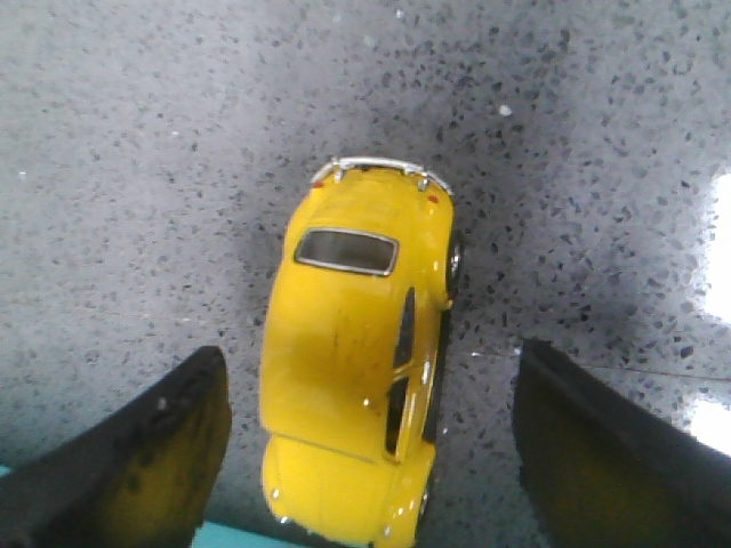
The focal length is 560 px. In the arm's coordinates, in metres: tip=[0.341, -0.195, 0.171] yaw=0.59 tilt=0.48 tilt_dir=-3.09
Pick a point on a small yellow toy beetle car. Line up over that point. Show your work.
Small yellow toy beetle car: pixel (363, 290)
Where the gripper would land: (392, 385)
Offset right in the picture ≈ -0.009 m
Offset up in the picture ≈ 0.021 m
Picture right, in the arm's axes = (cos(yaw), sin(yaw)) = (cos(0.59), sin(0.59)) = (0.831, 0.556)
Picture up, in the arm's axes = (-sin(yaw), cos(yaw)) = (-0.556, 0.831)
Move = offset right · picture right + offset up · picture up = -0.009 · (0.831, 0.556) + 0.021 · (-0.556, 0.831) = (-0.019, 0.012) m
New position = tip + move = (0.341, -0.195) + (-0.019, 0.012) = (0.322, -0.183) m
Length of the move = √((-0.019)² + 0.012²) = 0.022 m
Lined up already (within 0.02 m)? 0.022 ≥ 0.02, so no
